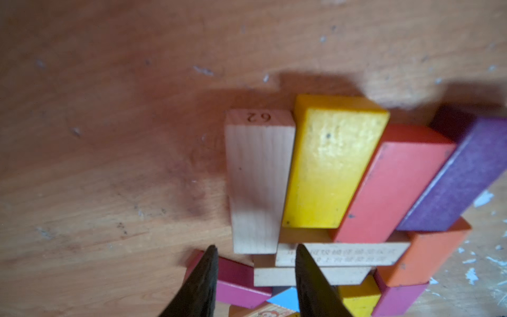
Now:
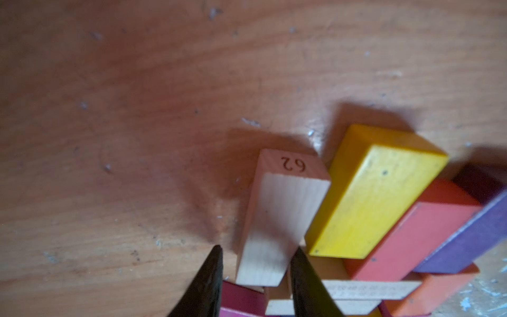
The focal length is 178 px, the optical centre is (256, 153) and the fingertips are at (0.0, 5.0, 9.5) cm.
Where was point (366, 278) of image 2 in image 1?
[348, 239]
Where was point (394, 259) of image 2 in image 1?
[373, 215]
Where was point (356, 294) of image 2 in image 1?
[343, 260]
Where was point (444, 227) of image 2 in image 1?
[419, 173]
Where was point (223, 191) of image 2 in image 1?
[191, 152]
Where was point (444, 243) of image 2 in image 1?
[424, 193]
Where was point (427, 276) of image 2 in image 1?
[415, 235]
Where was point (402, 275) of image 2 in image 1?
[386, 234]
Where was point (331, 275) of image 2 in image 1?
[311, 238]
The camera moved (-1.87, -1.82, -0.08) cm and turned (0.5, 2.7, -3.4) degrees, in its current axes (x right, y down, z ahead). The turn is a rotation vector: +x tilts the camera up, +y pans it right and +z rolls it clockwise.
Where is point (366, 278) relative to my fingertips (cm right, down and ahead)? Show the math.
Match in image 1: (348, 239)
Lens distortion: small
Without the rotation = (348, 239) rotated by (-0.5, -2.7, 3.4) degrees = (333, 244)
Disparity in y = 244 - 278 = -34 px
Pixels from centre = 244 - 153 = 91 px
Depth = (focal length * move down - pixels from centre * move ahead) / disparity = (178 * (-1.82) - 91 * (-0.08)) / (-34) = (-323.96 - (-7.28)) / (-34) = -316.68 / (-34) = 9.3 cm
Right of the camera ~ 5.8 cm
Down from the camera ~ 6.2 cm
Offset = (right, down, depth) - fingertips = (5.8, 6.2, 9.3) - (0.0, 5.0, 9.5) = (5.8, 1.2, -0.2) cm
Would the fingertips close on that exact spot? no
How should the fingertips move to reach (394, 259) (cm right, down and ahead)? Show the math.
Match in image 1: (373, 215)
Lens distortion: small
Without the rotation = (373, 215) rotated by (-0.5, -2.7, 3.4) degrees = (358, 221)
Disparity in y = 221 - 259 = -38 px
Pixels from centre = 221 - 153 = 68 px
Depth = (focal length * move down - pixels from centre * move ahead) / disparity = (178 * (-1.82) - 68 * (-0.08)) / (-38) = (-323.96 - (-5.44)) / (-38) = -318.52 / (-38) = 8.4 cm
Right of the camera ~ 6.5 cm
Down from the camera ~ 4.7 cm
Offset = (right, down, depth) - fingertips = (6.5, 4.7, 8.4) - (0.0, 5.0, 9.5) = (6.5, -0.3, -1.1) cm
Would the fingertips close on that exact spot? no
